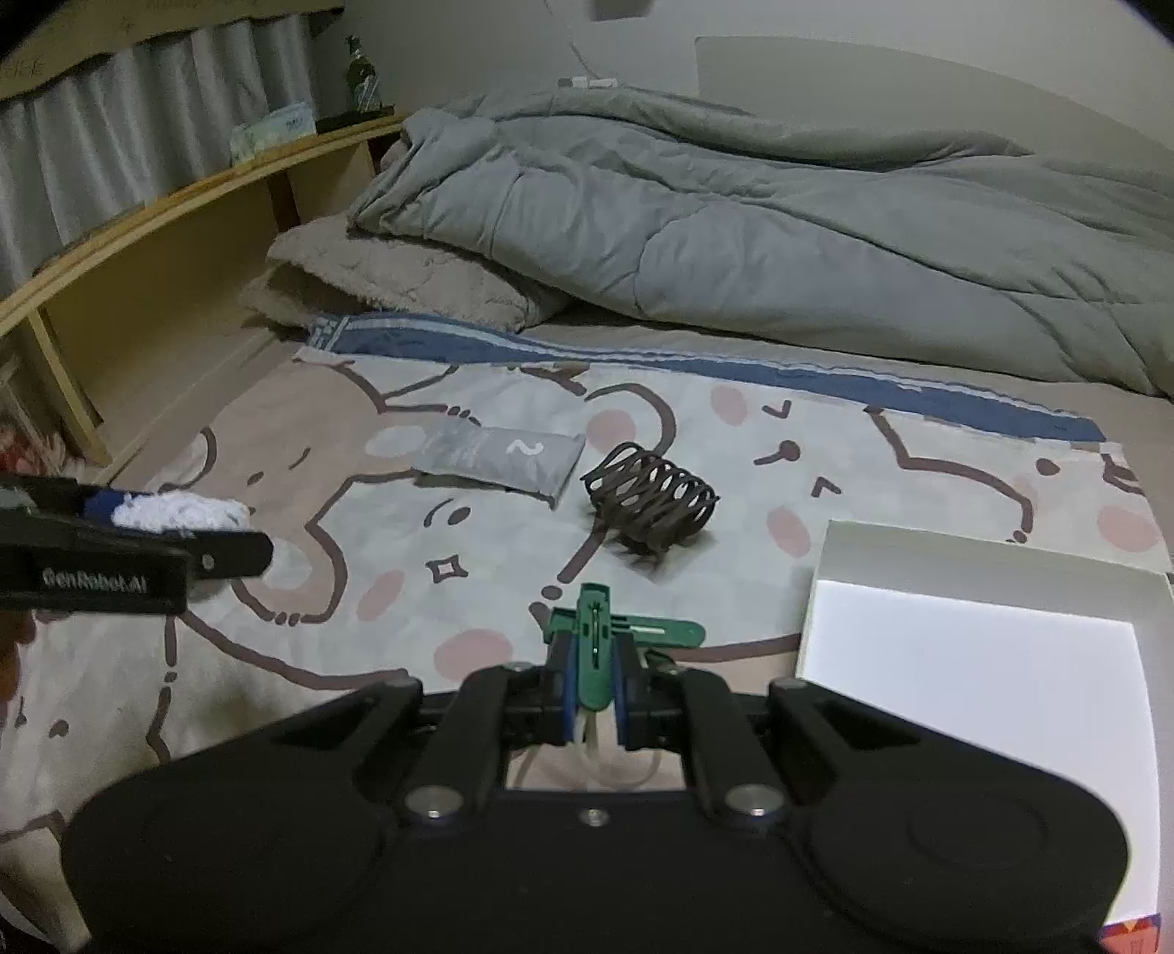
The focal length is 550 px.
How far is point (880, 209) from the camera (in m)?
0.529
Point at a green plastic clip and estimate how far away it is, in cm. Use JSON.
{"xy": [593, 624], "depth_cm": 14.4}
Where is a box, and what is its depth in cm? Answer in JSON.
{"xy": [1041, 657], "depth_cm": 24.9}
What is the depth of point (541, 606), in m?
0.345
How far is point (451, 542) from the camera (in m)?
0.394
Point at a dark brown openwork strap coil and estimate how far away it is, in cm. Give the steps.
Location: (642, 494)
Opposite edges: (595, 467), (699, 530)
Size in the image = √((699 − 595)² + (530 − 467)²) = 122 px
Real size ≈ 8.4 cm
Distance = focal length × real size / size in the image = 550 × 8.4 / 122 = 37.9 cm
